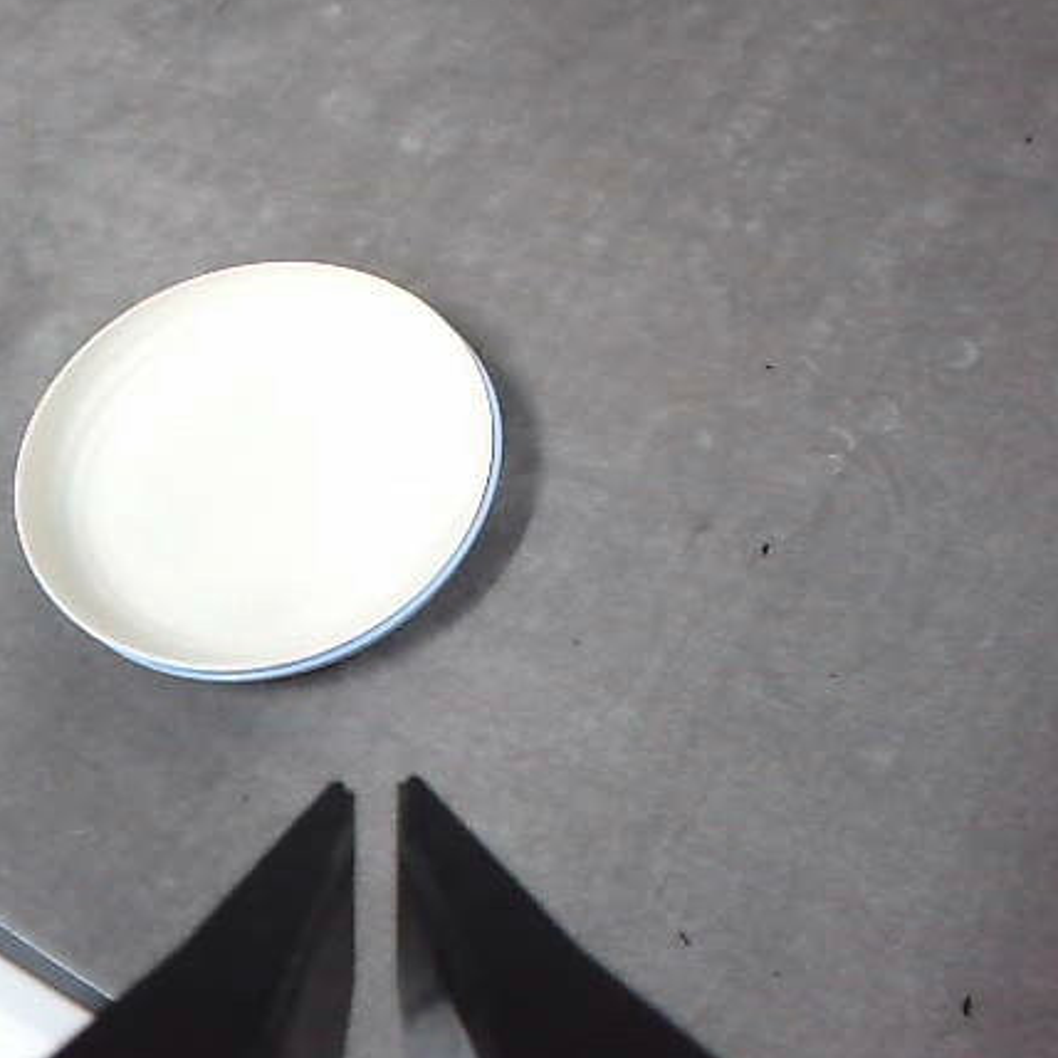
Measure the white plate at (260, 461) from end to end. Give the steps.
True span ≈ 19.6 cm
Endpoints: (94, 633), (422, 305)
Span in pixels = √((422 − 94)² + (633 − 305)²) = 464 px
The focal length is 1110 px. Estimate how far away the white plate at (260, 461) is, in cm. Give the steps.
Distance from the camera = focal length × true span ÷ span in pixels = 1110 × 19.6 ÷ 464 = 46.9 cm
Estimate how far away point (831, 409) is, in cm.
44.5
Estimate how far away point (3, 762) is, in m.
0.450
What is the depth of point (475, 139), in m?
0.576
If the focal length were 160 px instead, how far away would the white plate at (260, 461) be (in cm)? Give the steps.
Distance from the camera = focal length × true span ÷ span in pixels = 160 × 19.6 ÷ 464 = 6.8 cm
